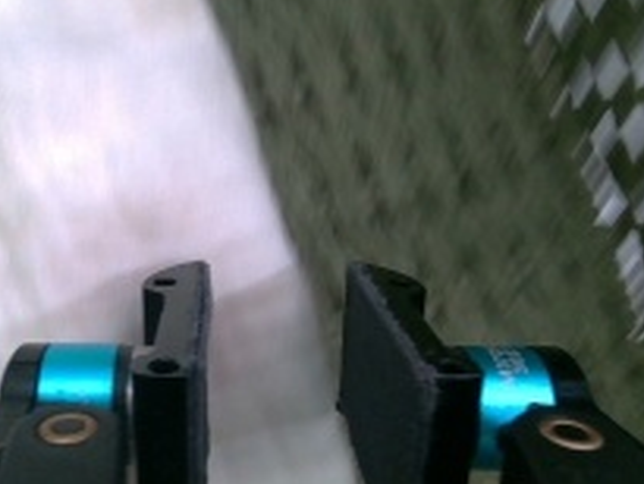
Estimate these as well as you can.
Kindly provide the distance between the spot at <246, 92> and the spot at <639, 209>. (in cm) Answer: 8.0 centimeters
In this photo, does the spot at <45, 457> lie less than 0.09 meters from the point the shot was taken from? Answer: Yep
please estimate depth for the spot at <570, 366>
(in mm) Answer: 86 millimeters
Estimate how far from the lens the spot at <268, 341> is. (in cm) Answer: 13.5 centimeters
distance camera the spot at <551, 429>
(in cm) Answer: 7.5 centimeters
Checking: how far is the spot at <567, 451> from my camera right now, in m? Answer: 0.072 meters
